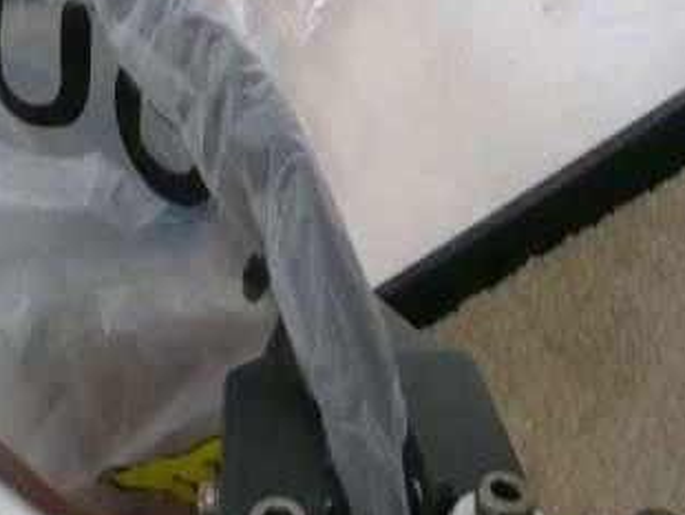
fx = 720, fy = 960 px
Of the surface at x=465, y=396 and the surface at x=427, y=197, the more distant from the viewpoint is the surface at x=427, y=197.
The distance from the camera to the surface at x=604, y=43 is 52.9 centimetres.
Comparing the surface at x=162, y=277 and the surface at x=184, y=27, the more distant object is the surface at x=162, y=277.
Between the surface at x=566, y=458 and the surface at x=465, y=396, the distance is 42.5 centimetres.
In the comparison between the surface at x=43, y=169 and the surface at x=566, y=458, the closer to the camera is the surface at x=43, y=169.
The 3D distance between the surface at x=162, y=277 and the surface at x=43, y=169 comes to 3.0 centimetres.
